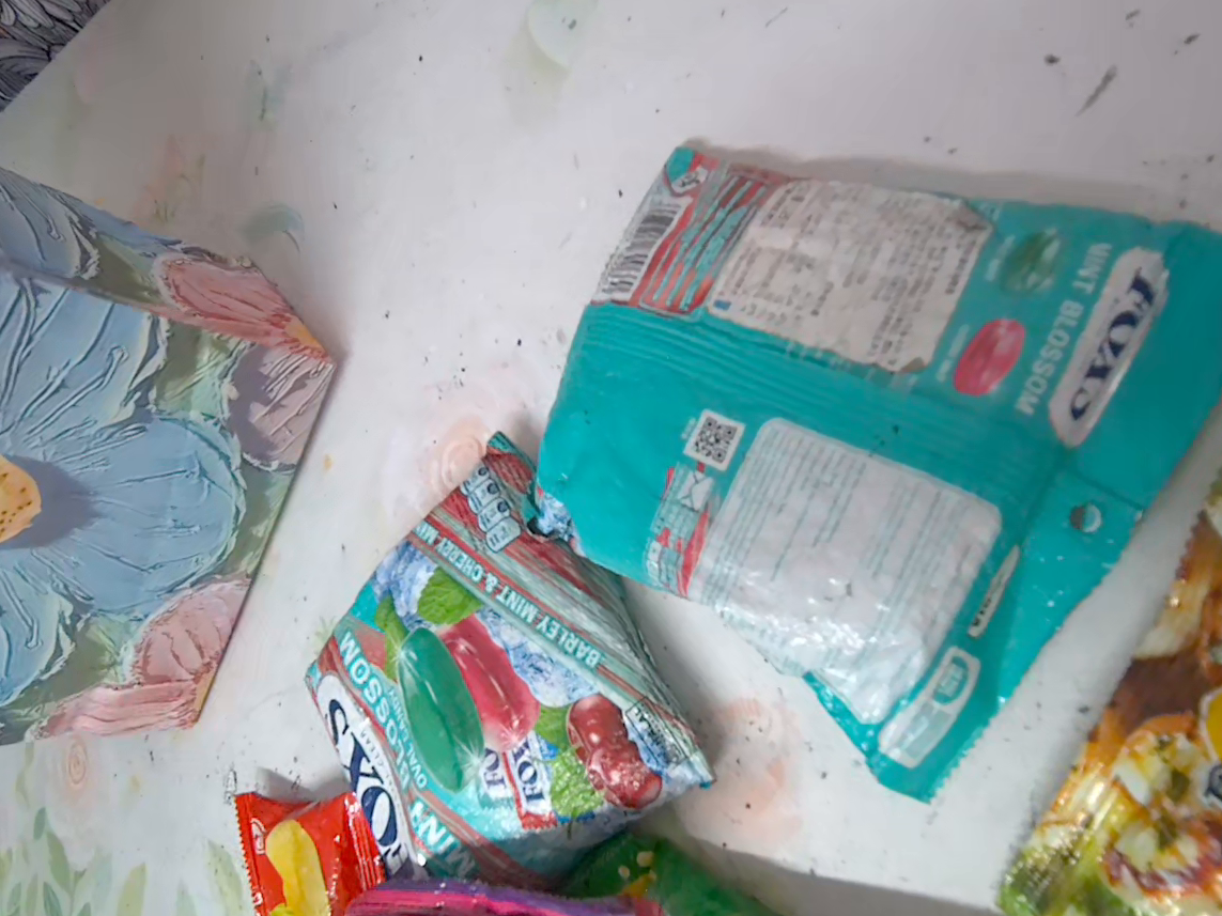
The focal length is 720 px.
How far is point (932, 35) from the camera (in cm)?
19.0
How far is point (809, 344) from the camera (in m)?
0.17
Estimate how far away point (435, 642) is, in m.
0.24
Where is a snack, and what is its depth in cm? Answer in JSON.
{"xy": [876, 448], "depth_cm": 16.1}
